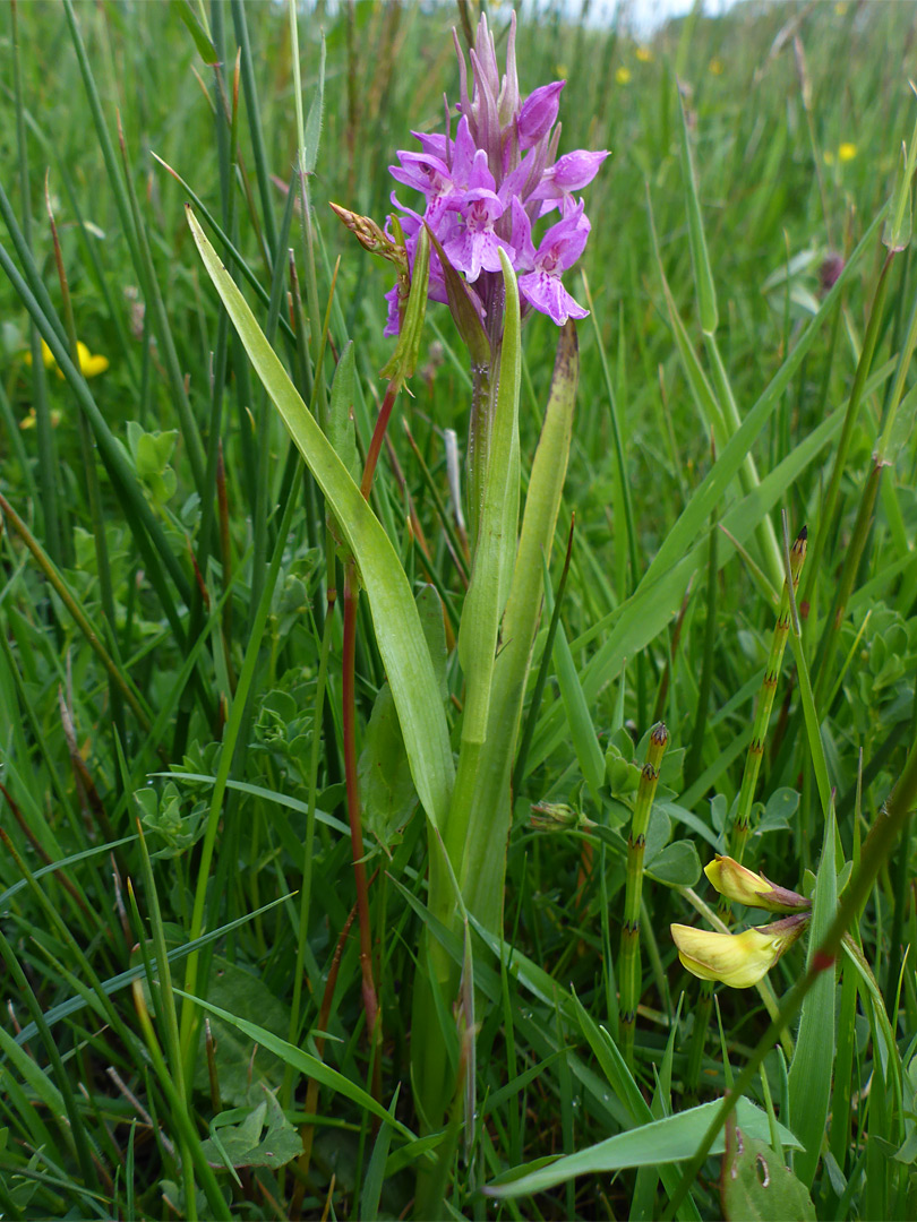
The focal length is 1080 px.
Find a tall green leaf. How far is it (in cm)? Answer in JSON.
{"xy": [365, 550], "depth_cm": 17.5}
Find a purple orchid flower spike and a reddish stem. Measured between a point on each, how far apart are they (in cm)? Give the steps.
Purple orchid flower spike: pixel (499, 191), depth ≈ 19.0 cm
Reddish stem: pixel (352, 795), depth ≈ 18.5 cm
Difference across the image ≈ 10.8 cm
Depth difference = 19.0 - 18.5 = 0.5 cm
Straight-line distance = sqrt(difference across the image^2 + depth difference^2) = sqrt(10.8^2 + 0.5^2) = 10.8 cm
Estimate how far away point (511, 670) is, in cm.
19.1
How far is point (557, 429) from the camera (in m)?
0.201
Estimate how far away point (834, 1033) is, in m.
0.168
